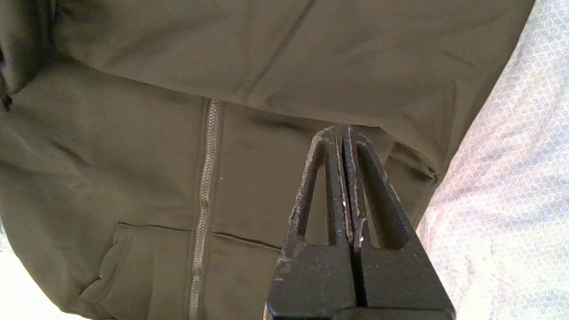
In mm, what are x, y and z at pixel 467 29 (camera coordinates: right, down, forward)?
(146, -104, 264)

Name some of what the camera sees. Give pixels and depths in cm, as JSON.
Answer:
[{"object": "pouch pocket", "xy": [140, 263], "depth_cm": 38.0}, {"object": "garment", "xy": [140, 161], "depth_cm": 35.0}]

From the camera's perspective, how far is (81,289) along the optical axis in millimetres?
397

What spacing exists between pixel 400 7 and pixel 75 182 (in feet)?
1.143

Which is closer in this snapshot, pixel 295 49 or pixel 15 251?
pixel 295 49

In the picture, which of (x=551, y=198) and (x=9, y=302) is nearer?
(x=551, y=198)

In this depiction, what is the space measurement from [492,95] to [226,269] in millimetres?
314

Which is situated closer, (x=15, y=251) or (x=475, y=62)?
(x=475, y=62)

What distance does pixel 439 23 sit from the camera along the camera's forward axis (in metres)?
0.268

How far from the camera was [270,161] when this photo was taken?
0.332 m

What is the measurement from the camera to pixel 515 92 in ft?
1.005

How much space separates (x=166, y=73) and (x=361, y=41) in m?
0.171

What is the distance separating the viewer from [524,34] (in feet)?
0.958

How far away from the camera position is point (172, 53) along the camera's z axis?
308 mm

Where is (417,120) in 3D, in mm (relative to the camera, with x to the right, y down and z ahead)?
(107, -32, 273)

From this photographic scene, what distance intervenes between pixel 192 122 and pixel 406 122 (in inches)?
7.65

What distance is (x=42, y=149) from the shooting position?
14.03 inches

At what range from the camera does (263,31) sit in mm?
301
